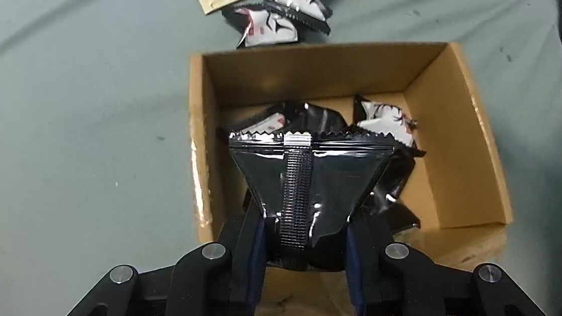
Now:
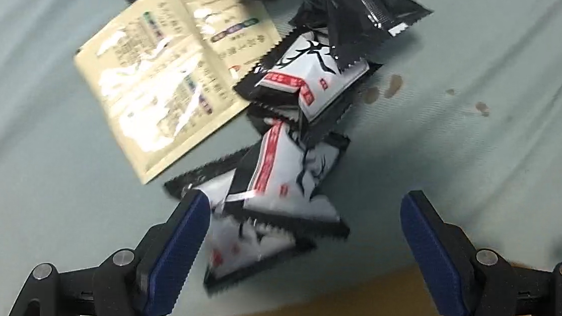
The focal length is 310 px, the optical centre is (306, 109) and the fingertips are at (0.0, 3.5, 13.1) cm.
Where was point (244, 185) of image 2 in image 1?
out of view
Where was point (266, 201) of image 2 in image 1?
out of view
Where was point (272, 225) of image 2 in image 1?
[285, 18]
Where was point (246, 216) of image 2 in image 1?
[273, 10]
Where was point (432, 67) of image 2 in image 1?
out of view
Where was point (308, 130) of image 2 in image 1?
out of view
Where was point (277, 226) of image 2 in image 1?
[288, 19]
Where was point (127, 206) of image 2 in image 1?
[192, 21]
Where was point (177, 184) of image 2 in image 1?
[231, 9]
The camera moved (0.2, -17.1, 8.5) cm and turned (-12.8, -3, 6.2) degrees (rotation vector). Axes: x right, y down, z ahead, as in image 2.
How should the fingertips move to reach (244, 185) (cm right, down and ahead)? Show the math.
Match in image 1: out of view, so can't triangulate
Estimated depth ≈ 12.4 cm
Right of the camera = (x - centre x) · depth / focal length = (244 - 306) · 12.4 / 310 = -2.5 cm
Down from the camera = (y - centre y) · depth / focal length = (185 - 109) · 12.4 / 310 = 3.0 cm
From the fingertips = (right, down, depth) - fingertips = (-2.5, 3.0, 12.4) - (0.0, 3.5, 13.1) = (-2.5, -0.5, -0.7) cm
Between the fingers? maybe
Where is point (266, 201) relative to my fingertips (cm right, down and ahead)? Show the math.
Match in image 1: out of view, so can't triangulate
Estimated depth ≈ 12.3 cm
Right of the camera ≈ -1.6 cm
Down from the camera ≈ 3.8 cm
From the fingertips = (right, down, depth) - fingertips = (-1.6, 3.8, 12.3) - (0.0, 3.5, 13.1) = (-1.6, 0.3, -0.8) cm
Between the fingers? yes
